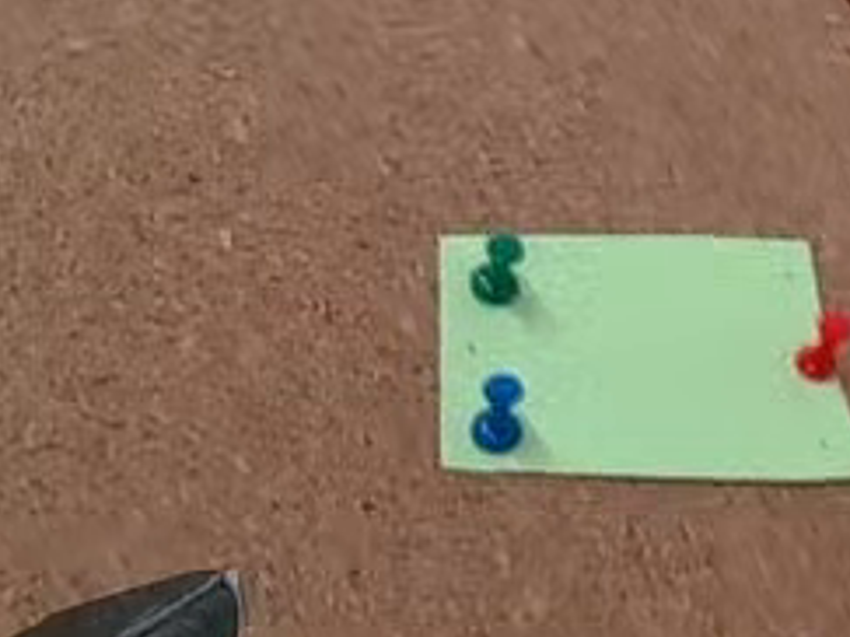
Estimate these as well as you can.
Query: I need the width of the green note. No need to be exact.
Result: roughly 64 mm
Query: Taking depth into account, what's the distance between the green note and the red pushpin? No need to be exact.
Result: roughly 30 mm
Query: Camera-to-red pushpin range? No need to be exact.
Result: roughly 245 mm
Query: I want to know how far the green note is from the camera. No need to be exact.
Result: roughly 242 mm
